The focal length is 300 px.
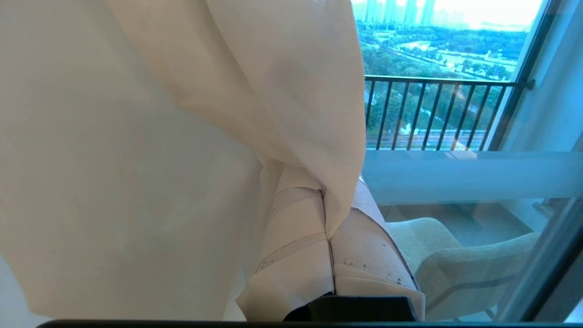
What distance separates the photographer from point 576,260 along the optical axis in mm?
634

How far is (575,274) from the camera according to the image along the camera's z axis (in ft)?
2.110
